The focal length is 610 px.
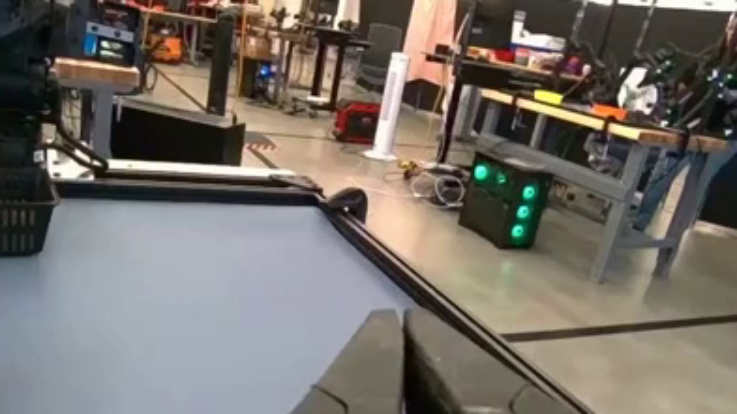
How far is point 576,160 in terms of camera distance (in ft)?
12.76

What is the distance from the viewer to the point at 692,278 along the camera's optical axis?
12.501 ft

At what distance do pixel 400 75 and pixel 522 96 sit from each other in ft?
4.49

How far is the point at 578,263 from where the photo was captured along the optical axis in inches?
145.11

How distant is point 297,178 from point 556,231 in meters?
3.68

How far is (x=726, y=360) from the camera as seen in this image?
2.75m

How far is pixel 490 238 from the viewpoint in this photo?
378.9 cm

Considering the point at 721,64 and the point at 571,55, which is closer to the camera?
the point at 721,64

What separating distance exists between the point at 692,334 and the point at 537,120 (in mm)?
1599

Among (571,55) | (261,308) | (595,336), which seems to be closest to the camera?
(261,308)

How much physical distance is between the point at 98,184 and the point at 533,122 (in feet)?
12.58

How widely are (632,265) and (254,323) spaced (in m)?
3.78

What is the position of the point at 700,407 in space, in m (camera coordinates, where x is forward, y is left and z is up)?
(2.282, -1.234, -0.750)

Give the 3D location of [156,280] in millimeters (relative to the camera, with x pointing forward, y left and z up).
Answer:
(521, 186, -64)

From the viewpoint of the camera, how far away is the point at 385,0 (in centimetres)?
523.7

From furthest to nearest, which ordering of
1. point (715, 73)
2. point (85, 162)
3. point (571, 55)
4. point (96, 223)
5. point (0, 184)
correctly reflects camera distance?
1. point (571, 55)
2. point (715, 73)
3. point (85, 162)
4. point (96, 223)
5. point (0, 184)

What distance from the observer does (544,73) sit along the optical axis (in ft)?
12.90

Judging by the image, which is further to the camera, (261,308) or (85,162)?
(85,162)

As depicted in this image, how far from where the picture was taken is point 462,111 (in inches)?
195.49

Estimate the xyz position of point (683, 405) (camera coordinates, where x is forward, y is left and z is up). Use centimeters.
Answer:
(227.2, -116.7, -74.0)

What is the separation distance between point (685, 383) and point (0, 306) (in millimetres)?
2606

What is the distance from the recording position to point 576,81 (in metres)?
3.78
